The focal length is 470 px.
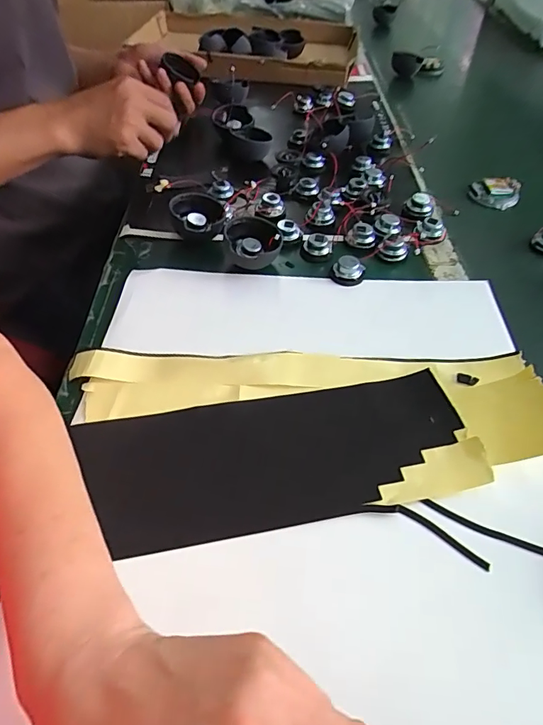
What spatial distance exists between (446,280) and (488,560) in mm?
299

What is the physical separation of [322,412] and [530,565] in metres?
0.172

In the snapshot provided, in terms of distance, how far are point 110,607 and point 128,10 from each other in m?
1.331

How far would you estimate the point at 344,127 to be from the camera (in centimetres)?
64.8

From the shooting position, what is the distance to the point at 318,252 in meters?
0.515

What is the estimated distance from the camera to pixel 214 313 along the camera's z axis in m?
0.482

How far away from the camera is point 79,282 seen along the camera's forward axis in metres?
0.709

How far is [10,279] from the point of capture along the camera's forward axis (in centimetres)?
66.1

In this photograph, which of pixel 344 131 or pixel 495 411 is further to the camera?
pixel 344 131

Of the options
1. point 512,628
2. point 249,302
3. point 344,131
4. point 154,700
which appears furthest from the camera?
point 344,131

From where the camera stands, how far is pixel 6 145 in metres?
0.504

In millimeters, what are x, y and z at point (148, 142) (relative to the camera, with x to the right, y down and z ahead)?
(-152, -270, 574)

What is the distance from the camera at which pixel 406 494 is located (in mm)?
326

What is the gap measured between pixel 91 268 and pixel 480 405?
1.935 ft

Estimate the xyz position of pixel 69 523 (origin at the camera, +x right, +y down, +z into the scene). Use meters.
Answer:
(-0.102, 0.082, 0.236)

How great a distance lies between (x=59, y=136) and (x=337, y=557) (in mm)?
523

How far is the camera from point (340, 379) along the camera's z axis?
1.301ft

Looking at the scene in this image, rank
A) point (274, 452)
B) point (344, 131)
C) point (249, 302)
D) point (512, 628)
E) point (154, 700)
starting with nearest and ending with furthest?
point (154, 700) → point (512, 628) → point (274, 452) → point (249, 302) → point (344, 131)

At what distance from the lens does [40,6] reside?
61.8cm

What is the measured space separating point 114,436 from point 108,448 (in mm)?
11

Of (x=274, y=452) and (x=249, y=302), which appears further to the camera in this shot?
(x=249, y=302)

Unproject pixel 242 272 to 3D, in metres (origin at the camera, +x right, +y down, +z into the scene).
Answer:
(-0.030, -0.095, 0.494)

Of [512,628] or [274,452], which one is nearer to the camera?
[512,628]
